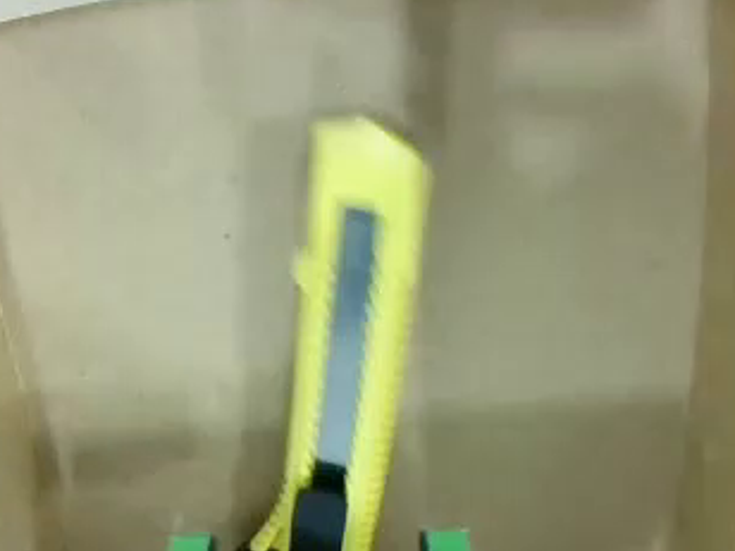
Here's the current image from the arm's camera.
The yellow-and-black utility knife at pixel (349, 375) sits 8 inches from the camera.
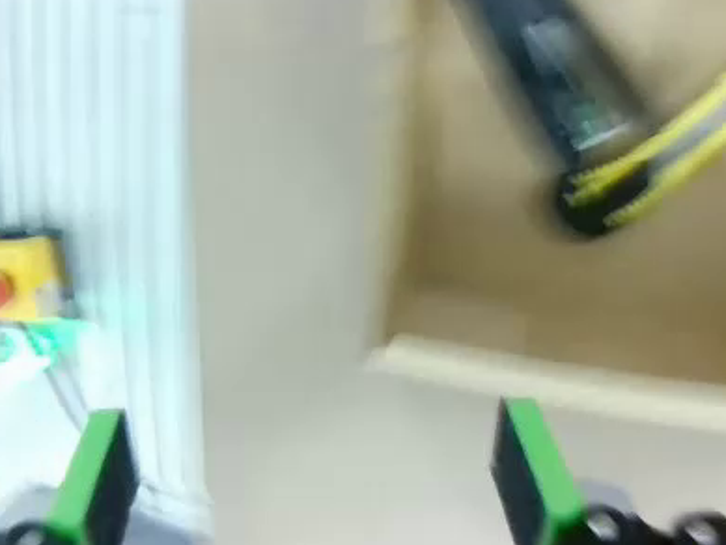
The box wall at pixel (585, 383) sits 10 inches from the camera.
